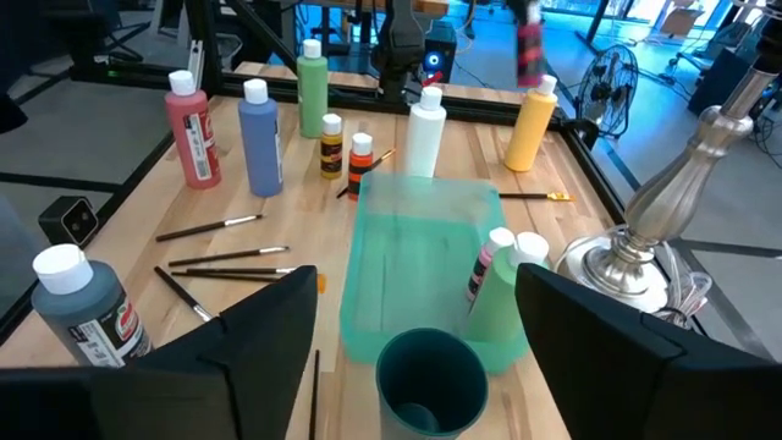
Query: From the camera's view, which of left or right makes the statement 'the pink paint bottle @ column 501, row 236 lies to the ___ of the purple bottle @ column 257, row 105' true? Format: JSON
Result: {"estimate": "right"}
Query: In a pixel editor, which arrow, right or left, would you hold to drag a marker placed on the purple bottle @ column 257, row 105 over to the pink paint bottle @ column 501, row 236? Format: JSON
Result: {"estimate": "right"}
